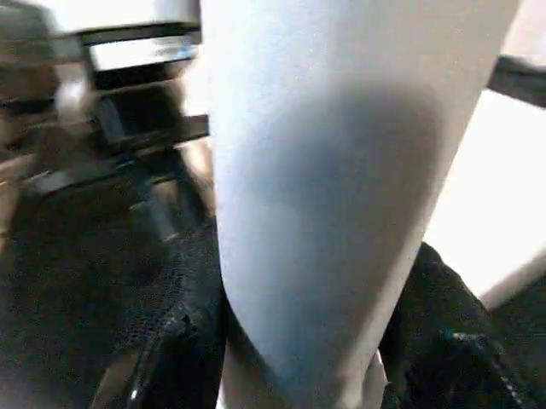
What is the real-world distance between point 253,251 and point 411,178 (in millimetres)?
28

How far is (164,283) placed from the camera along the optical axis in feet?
0.227

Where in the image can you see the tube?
[325, 170]

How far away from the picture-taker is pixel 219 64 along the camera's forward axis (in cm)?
4.7

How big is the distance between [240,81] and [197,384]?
0.055 m

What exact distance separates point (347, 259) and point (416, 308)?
0.023 m

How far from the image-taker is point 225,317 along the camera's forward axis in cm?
7.4

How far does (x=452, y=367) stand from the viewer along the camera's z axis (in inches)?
2.36

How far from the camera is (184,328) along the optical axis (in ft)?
0.201

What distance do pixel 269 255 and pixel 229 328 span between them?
27 mm

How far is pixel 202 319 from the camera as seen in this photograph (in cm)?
6.5

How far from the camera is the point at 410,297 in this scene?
0.227 feet

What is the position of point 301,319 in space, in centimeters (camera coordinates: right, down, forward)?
(0.6, 2.1, 6.3)

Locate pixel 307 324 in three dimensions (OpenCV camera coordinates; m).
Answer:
(0.007, 0.022, 0.063)

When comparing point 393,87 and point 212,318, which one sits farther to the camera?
point 212,318

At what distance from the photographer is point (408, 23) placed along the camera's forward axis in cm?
3.9

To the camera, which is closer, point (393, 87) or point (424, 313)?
point (393, 87)
